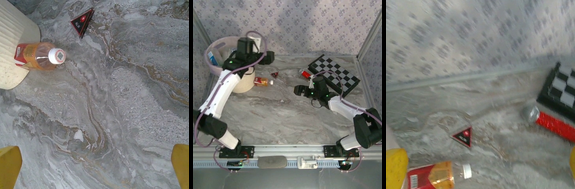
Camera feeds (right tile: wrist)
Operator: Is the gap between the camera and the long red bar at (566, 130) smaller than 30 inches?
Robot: Yes
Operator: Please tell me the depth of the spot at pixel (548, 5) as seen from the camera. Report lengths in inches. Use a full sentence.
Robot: The camera is separated from the spot at pixel (548, 5) by 16.9 inches.
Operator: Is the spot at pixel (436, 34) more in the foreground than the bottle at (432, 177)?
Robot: No
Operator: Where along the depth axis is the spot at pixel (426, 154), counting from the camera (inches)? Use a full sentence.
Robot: The camera is separated from the spot at pixel (426, 154) by 16.0 inches.
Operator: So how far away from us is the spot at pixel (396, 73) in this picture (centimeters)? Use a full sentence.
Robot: From the lens, the spot at pixel (396, 73) is about 48.4 centimeters away.
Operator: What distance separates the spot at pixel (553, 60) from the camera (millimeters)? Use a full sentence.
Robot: The distance from the camera to the spot at pixel (553, 60) is 646 millimeters.
